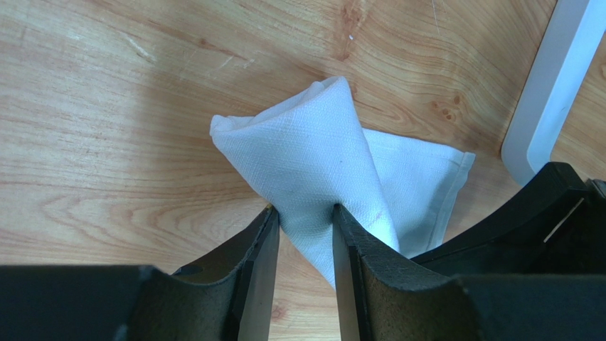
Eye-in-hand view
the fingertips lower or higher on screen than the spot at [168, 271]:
higher
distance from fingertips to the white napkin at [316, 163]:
0.027 m
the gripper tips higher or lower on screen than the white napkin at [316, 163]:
lower
